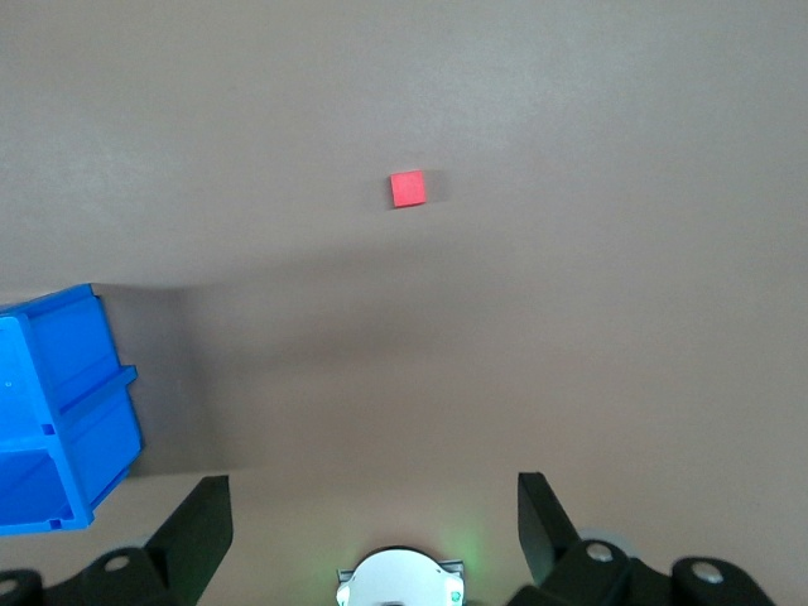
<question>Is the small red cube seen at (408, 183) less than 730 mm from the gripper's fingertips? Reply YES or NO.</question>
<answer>YES</answer>
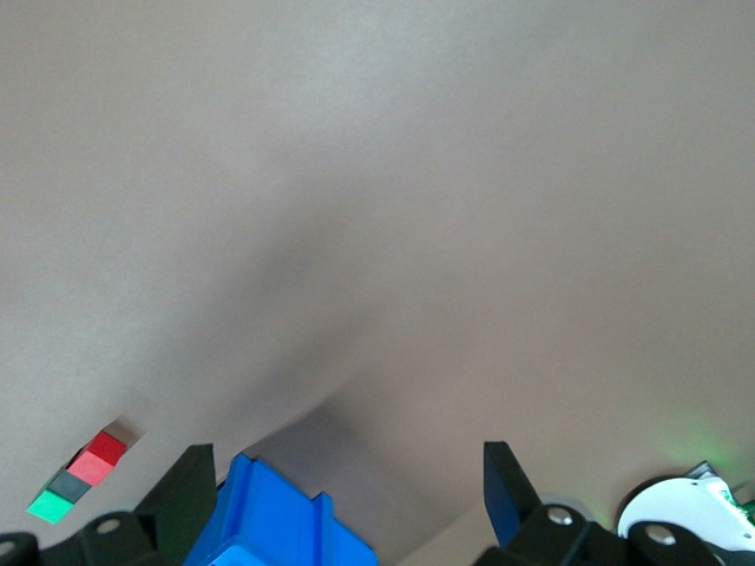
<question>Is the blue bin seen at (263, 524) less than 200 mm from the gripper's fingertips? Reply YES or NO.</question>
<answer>NO</answer>
